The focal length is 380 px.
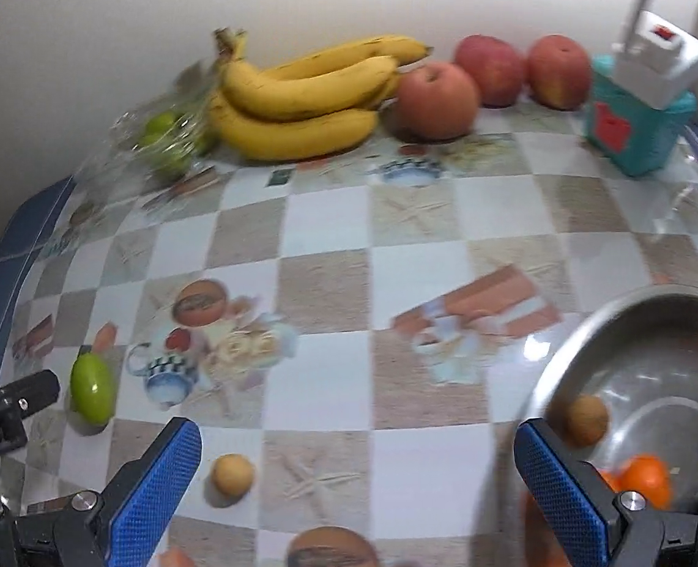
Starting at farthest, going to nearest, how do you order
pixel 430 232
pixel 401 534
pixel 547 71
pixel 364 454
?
1. pixel 547 71
2. pixel 430 232
3. pixel 364 454
4. pixel 401 534

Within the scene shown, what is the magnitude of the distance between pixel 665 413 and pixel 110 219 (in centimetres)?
52.6

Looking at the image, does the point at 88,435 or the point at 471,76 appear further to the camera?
the point at 471,76

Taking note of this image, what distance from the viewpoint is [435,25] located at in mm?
318

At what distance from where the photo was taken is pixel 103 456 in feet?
0.71

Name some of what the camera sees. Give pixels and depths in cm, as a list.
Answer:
- green fruit (93,380): 22.0 cm
- teal box (638,123): 20.5 cm
- brown round fruit (588,419): 14.8 cm

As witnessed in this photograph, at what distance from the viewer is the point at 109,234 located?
34.2cm

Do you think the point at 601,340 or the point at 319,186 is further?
the point at 319,186

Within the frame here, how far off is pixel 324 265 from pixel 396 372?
3.59 inches

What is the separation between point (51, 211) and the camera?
442mm

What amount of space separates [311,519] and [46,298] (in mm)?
373

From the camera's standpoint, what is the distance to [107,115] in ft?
1.37

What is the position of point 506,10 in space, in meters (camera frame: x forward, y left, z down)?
(0.291, -0.161, -0.292)

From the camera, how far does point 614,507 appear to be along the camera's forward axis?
5.6cm

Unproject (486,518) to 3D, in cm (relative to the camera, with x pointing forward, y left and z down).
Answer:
(15.4, -7.0, 11.8)

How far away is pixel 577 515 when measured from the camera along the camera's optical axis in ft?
0.20

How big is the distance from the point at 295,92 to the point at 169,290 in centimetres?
19.4

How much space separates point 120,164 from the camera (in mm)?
332
